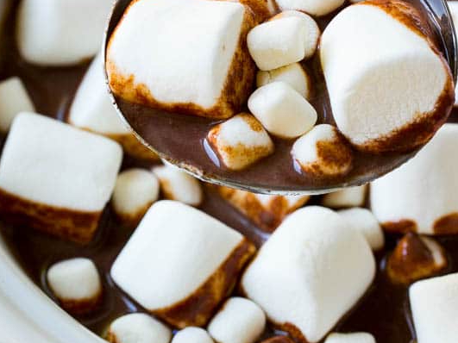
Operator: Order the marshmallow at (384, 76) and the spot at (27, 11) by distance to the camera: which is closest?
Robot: the marshmallow at (384, 76)
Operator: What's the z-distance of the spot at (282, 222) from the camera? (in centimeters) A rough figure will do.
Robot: 35 cm
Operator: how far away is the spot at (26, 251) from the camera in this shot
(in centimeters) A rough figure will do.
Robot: 35 cm
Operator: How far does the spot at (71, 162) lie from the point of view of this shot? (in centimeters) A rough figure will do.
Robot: 35 cm
